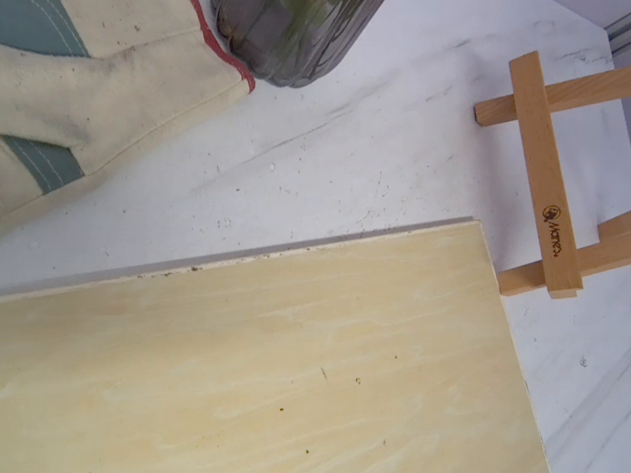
Which one's nearer, the point at [127, 415] or the point at [324, 156]?
=> The point at [127, 415] is closer.
Estimate the distance between the camera and the point at [339, 192]. Answer in meters.
=> It's roughly 0.323 metres from the lens.
Compute the depth of the point at [556, 374] in camera coordinates. Answer in meters.
=> 0.427 metres, roughly.
From where this photo was taken, how far away is the point at [150, 0]? Answer in meters.
=> The point at [150, 0] sits about 0.253 metres away.
